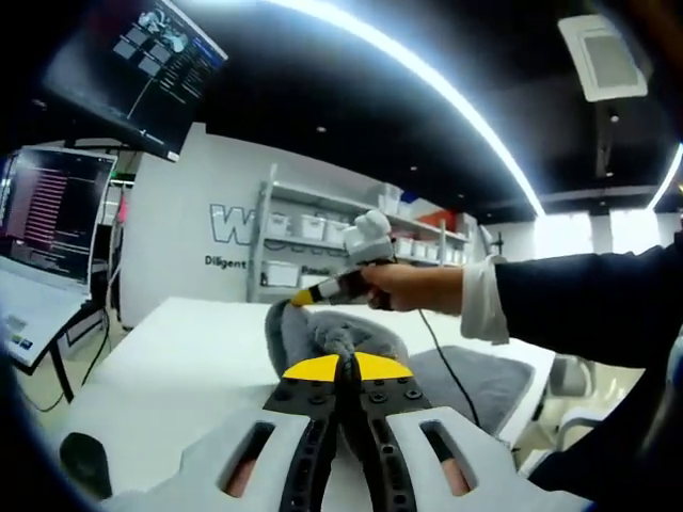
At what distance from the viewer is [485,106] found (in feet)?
6.30

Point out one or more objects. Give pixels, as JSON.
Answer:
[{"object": "laptop", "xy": [48, 230]}, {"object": "wall monitor", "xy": [139, 64]}]

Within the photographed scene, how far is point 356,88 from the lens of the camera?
1.95 metres

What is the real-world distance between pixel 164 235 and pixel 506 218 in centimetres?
699.5

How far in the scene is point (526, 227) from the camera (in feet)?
14.99

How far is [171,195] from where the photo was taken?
2.10m

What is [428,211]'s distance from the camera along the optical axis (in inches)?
179.76

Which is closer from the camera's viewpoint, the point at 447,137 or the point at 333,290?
the point at 333,290

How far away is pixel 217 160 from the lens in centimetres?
239.5

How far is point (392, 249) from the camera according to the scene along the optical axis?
359 mm

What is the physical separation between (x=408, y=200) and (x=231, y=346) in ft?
13.91

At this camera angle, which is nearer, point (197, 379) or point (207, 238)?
point (197, 379)

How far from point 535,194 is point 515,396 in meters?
4.63

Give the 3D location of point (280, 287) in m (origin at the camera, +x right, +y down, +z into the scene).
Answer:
(-0.732, 0.355, 2.428)

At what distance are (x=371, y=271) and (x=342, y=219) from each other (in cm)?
306.0

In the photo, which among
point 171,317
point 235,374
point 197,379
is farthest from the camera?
point 171,317

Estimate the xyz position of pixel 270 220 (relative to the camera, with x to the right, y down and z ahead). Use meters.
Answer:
(-0.822, -0.385, 2.354)

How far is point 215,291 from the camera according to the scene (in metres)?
2.40
